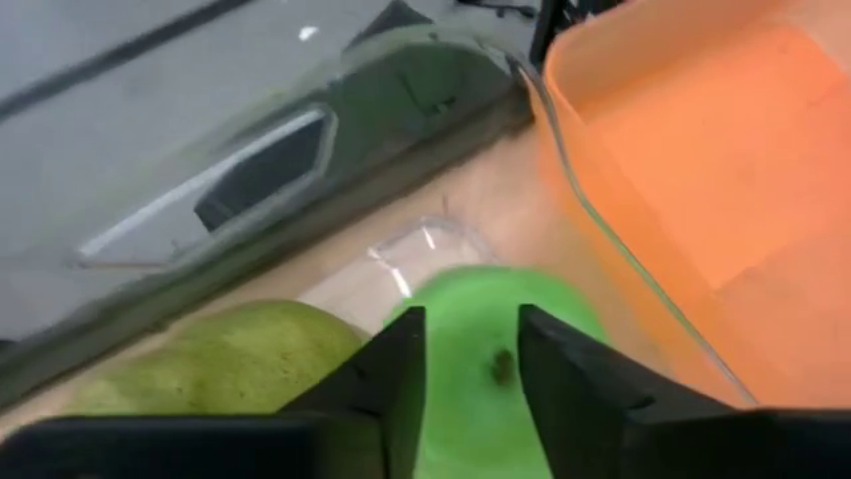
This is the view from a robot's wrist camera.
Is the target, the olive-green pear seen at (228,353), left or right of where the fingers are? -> left
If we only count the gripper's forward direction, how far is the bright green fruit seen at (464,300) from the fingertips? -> 0.4 inches
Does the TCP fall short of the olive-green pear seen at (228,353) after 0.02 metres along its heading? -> nope
